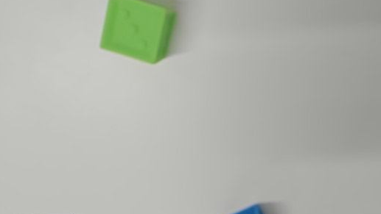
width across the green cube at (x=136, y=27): 67 mm
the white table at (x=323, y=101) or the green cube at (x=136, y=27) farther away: The white table
